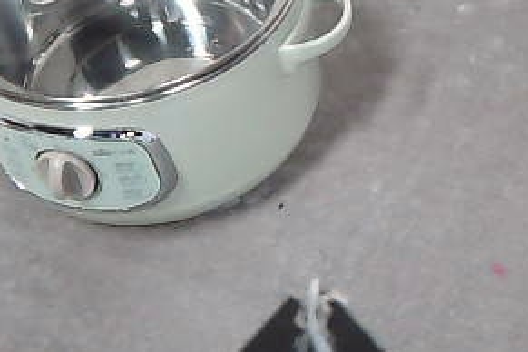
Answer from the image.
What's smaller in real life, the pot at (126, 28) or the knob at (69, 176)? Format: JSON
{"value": "knob"}
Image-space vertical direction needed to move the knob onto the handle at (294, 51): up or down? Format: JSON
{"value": "up"}
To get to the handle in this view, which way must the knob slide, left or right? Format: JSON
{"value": "right"}
